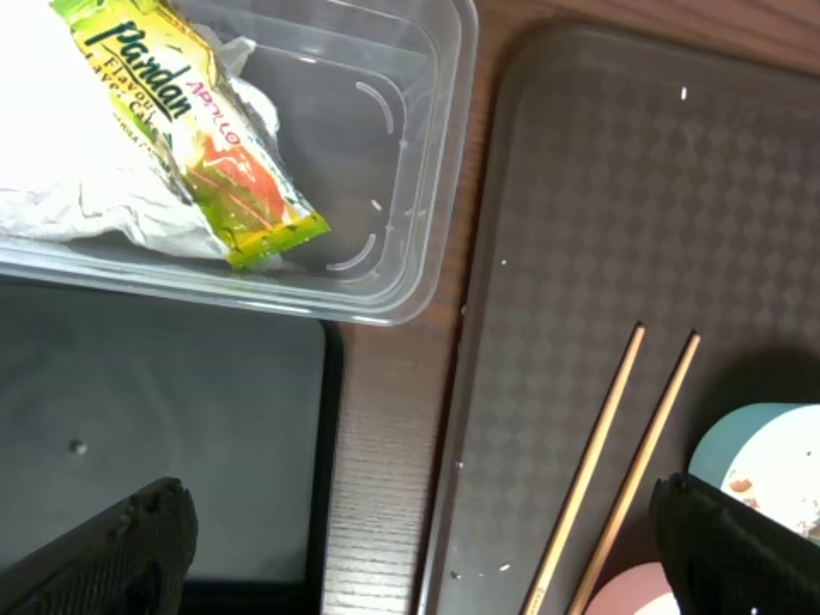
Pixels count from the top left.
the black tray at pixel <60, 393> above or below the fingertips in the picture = Above
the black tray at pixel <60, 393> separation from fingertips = 27 cm
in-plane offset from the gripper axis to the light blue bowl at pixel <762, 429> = 20 cm right / 13 cm down
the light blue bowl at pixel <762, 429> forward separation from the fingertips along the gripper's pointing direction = 18 cm
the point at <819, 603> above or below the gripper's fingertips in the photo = Below
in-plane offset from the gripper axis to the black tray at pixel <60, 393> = 19 cm left / 9 cm down
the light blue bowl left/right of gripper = Right
